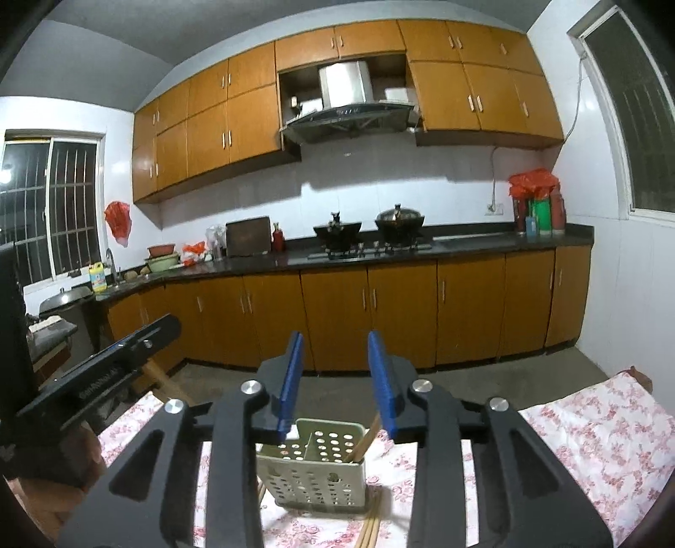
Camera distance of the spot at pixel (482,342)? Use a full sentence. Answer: The spot at pixel (482,342) sits 137.6 centimeters from the camera.
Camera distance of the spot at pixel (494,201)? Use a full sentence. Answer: The spot at pixel (494,201) sits 167.7 centimeters from the camera.
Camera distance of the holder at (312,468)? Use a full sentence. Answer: The holder at (312,468) sits 21.2 centimeters from the camera.
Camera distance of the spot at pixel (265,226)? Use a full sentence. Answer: The spot at pixel (265,226) sits 201.6 centimeters from the camera.
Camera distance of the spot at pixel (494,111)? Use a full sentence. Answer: The spot at pixel (494,111) sits 120.9 centimeters from the camera.
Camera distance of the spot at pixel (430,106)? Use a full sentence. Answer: The spot at pixel (430,106) sits 130.2 centimeters from the camera.
